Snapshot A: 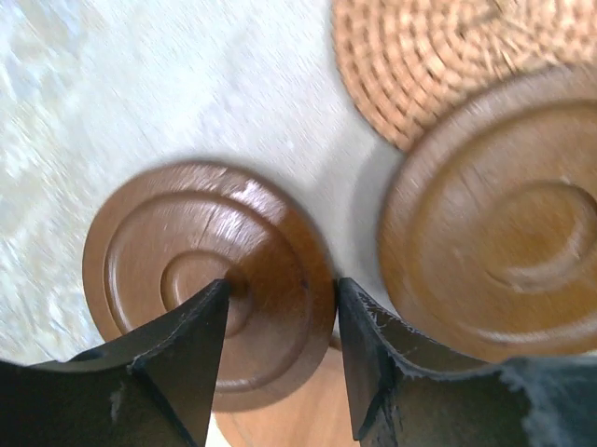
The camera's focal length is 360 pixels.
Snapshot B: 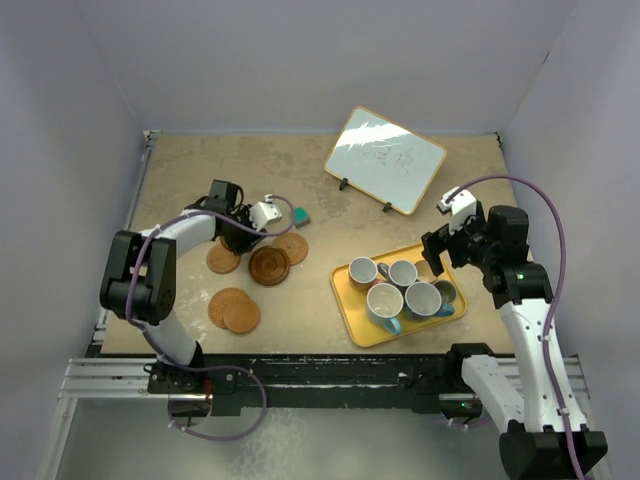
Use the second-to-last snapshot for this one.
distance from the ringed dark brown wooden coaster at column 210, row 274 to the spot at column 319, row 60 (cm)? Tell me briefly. About 9 centimeters, straight-line.
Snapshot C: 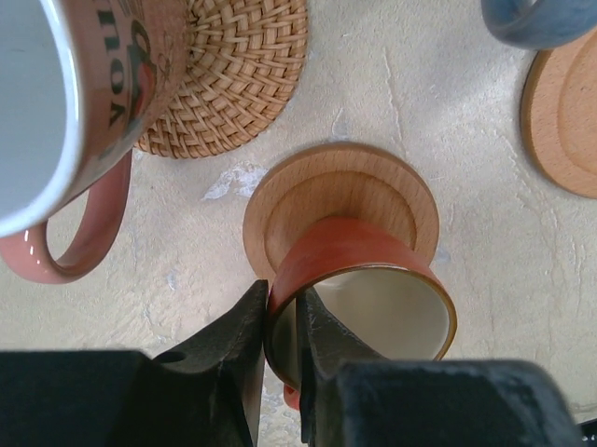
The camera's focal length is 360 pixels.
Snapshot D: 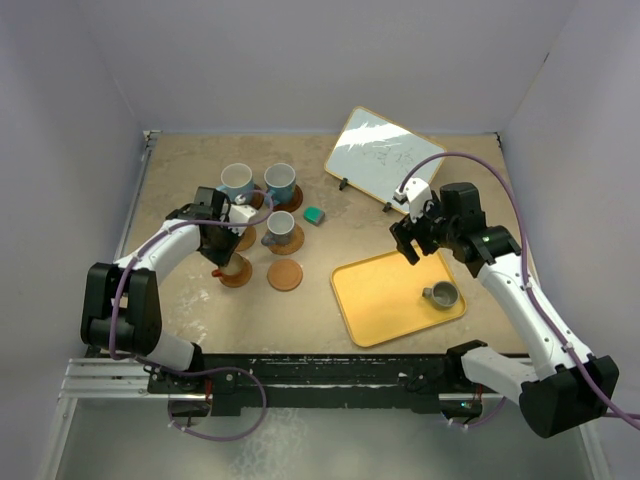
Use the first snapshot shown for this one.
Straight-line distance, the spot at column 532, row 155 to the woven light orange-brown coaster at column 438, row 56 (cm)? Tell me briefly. Looks like 5 centimeters.
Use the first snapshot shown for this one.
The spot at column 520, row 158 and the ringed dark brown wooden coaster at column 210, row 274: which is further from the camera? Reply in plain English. The ringed dark brown wooden coaster at column 210, row 274, by depth.
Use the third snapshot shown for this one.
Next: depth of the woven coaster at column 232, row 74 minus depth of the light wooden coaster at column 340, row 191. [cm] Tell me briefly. Roughly -2 centimeters.
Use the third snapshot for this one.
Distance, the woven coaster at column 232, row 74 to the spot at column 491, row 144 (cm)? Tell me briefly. ~11 centimeters
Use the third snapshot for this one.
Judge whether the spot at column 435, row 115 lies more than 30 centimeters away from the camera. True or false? False
